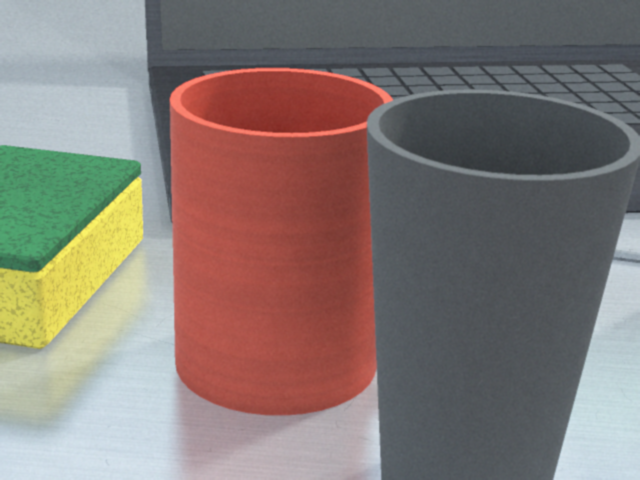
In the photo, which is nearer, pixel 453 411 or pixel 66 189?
pixel 453 411

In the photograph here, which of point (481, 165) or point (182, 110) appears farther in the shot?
point (182, 110)

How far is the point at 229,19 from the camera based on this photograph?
0.684 meters

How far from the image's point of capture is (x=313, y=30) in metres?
0.693

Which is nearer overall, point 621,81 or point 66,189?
point 66,189

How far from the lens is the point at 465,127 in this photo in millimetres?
316

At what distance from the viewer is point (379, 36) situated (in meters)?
0.700

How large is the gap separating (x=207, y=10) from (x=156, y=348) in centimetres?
33.5

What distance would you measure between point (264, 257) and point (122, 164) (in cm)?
14.0

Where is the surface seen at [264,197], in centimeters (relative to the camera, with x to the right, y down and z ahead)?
(-1.6, -1.2, 33.1)

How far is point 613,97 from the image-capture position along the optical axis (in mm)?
649

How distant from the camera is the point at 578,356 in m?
0.290

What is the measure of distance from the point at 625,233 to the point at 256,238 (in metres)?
0.228

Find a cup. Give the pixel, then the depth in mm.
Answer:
(488, 274), 267 mm

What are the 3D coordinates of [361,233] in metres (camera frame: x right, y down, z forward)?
(0.013, -0.002, 0.347)

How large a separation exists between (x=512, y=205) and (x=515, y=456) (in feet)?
0.246

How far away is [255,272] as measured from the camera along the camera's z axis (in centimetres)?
34.1

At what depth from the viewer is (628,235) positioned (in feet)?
1.648
